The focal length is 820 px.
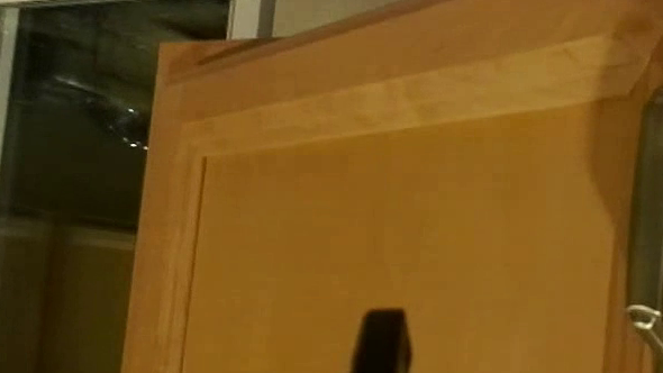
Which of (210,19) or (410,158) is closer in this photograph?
(410,158)

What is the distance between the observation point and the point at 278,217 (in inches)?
19.19

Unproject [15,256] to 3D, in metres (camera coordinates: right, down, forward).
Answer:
(-0.452, 0.107, 1.298)

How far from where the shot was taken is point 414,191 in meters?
0.409

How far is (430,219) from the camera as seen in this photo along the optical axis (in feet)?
1.301

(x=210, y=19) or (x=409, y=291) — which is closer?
(x=409, y=291)

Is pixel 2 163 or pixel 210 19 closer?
pixel 210 19

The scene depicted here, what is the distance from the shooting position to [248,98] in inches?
19.83

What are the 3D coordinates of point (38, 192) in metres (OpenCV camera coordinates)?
(-0.418, 0.014, 1.304)

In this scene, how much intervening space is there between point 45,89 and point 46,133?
6.5 cm

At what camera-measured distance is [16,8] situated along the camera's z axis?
1.347 meters

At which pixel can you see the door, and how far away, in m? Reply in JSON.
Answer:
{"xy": [396, 262], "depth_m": 0.410}

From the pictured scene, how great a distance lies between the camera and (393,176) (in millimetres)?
422

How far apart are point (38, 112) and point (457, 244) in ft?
3.500

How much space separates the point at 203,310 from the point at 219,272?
27 mm

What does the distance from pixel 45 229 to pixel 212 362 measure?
0.845m

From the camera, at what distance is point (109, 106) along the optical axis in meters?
1.265

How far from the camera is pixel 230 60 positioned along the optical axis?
53.4 cm
